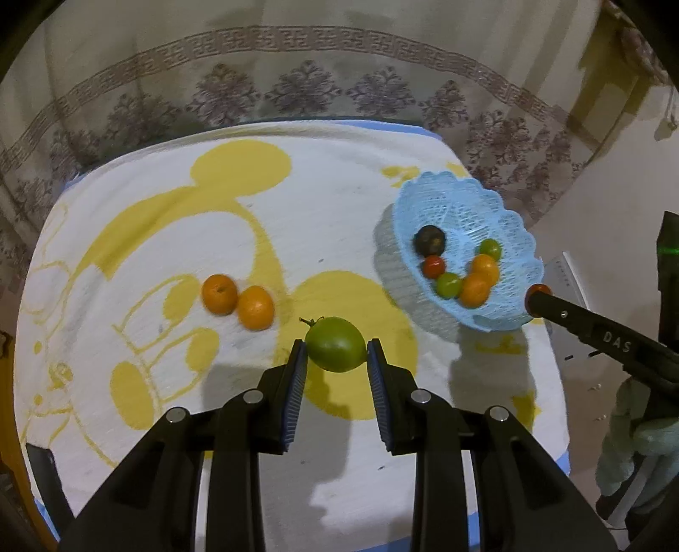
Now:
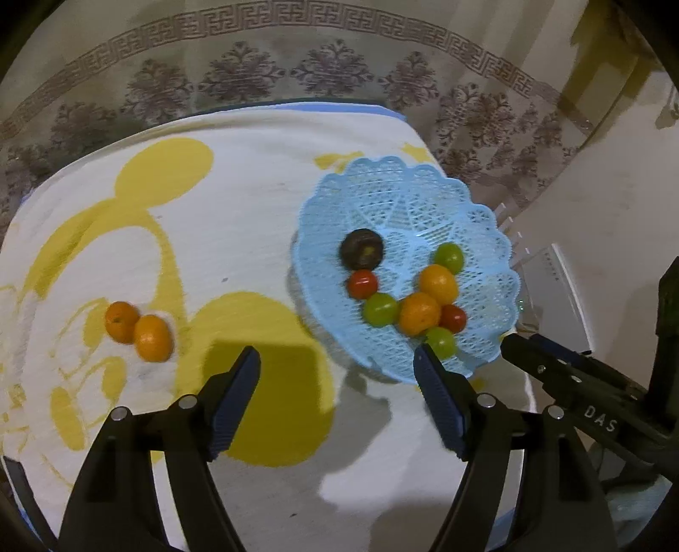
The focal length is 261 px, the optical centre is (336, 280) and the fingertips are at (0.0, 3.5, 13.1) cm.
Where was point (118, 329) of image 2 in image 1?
[221, 298]
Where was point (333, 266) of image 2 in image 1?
[409, 252]
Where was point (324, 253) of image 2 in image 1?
[404, 242]
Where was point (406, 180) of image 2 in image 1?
[456, 190]
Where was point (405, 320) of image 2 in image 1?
[466, 292]
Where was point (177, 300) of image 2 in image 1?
[276, 276]
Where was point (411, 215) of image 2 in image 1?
[459, 218]
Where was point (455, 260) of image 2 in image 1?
[496, 251]
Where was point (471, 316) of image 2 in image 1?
[510, 294]
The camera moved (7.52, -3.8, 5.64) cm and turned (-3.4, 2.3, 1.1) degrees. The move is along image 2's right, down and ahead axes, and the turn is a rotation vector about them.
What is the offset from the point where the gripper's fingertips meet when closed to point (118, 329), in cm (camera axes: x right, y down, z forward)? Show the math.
In image 1: (221, 298)
Lens distortion: too large to triangulate
Depth ≈ 16.6 cm
Right of the camera ≈ -19.1 cm
Down from the camera ≈ 4.3 cm
From the fingertips = (right, down, depth) - fingertips = (-19.1, 4.3, 16.6) - (0.0, 3.5, 13.1) = (-19.1, 0.8, 3.5) cm
Between the fingers? no
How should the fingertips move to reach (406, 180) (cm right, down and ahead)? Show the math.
In image 1: (456, 190)
Lens distortion: too large to triangulate
Depth ≈ 25.8 cm
Right of the camera ≈ 7.5 cm
Down from the camera ≈ -10.7 cm
From the fingertips = (right, down, depth) - fingertips = (7.5, -10.7, 25.8) - (0.0, 3.5, 13.1) = (7.5, -14.2, 12.7) cm
Between the fingers? no
